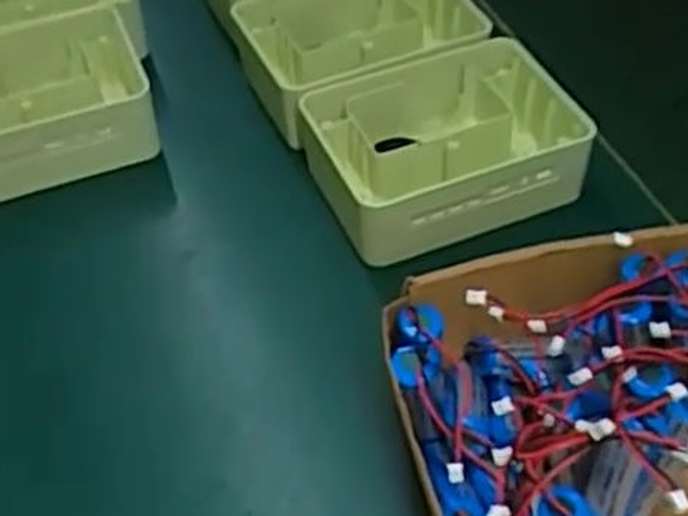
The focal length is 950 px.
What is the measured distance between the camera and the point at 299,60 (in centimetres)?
61.1

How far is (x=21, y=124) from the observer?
54.5 centimetres

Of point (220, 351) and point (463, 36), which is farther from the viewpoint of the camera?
point (463, 36)

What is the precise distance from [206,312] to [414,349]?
0.159m

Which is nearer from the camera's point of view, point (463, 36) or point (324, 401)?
point (324, 401)

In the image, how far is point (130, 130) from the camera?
0.562 meters

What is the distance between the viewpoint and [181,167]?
1.904ft

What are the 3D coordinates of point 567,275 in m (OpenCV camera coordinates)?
(0.103, 0.008, 0.435)

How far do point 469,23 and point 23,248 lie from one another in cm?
30.2

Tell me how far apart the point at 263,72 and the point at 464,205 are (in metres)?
0.209

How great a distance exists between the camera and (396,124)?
590 millimetres

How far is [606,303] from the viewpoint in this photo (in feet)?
1.303

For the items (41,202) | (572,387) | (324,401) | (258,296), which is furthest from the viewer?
(41,202)

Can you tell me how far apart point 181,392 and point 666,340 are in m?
0.246

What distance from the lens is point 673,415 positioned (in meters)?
0.359

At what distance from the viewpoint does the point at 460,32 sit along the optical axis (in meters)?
0.592

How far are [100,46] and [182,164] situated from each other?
0.324ft

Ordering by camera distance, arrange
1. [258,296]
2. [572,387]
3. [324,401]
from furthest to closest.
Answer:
[258,296] > [324,401] > [572,387]

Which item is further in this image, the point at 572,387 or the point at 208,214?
the point at 208,214

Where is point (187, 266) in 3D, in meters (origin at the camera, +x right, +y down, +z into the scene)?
(-0.086, 0.004, 0.522)

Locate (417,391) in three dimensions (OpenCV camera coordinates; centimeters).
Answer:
(3.0, 5.4, 38.5)

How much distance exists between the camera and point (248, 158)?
592 millimetres

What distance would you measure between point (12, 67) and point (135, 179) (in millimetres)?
125
